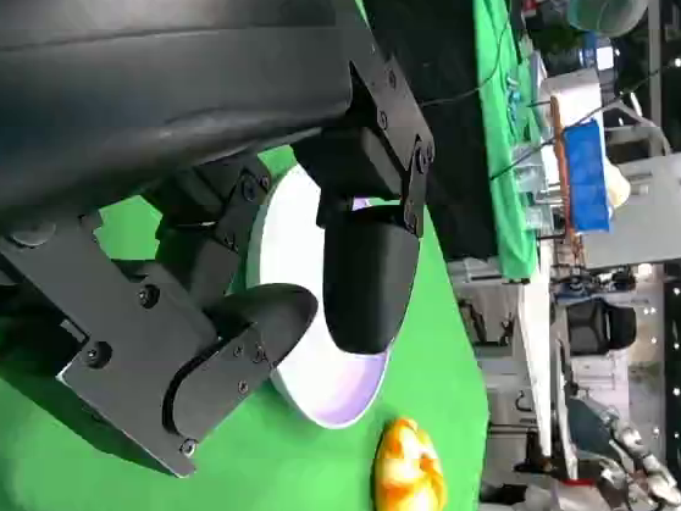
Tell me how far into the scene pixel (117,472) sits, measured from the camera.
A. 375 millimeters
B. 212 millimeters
B
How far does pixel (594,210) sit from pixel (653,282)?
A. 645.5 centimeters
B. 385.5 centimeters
B
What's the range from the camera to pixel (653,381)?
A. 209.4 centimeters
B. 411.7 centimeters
B
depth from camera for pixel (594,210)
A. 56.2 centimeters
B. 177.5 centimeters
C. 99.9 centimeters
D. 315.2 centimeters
C
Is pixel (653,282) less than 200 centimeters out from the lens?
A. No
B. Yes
A
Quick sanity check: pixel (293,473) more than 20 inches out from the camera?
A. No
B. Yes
A
